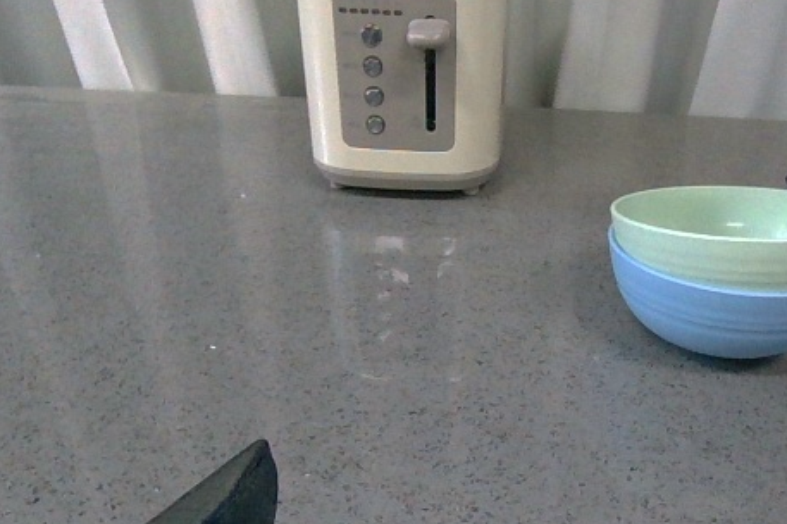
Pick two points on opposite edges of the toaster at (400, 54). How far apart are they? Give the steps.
Physical span ≈ 14.4 cm
Opposite edges: (303, 50), (502, 59)
Span in pixels = √((502 - 303)² + (59 - 50)²) = 199 px
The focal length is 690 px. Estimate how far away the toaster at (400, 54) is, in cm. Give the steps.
Depth = focal length · physical span / span in pixels = 690 · 14.4 / 199 = 49.9 cm
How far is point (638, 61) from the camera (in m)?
0.76
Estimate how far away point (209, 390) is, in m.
0.34
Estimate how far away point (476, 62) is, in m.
0.49
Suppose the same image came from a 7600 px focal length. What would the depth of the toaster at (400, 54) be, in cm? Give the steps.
Depth = focal length · physical span / span in pixels = 7600 · 14.4 / 199 = 549.9 cm
